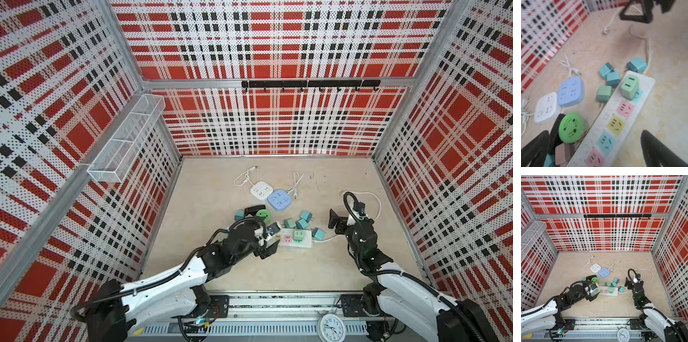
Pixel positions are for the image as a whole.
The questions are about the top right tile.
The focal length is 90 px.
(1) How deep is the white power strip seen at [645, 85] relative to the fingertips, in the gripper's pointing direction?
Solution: approx. 14.6 cm
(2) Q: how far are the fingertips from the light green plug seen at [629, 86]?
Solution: approx. 13.9 cm
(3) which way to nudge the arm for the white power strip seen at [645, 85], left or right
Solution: right
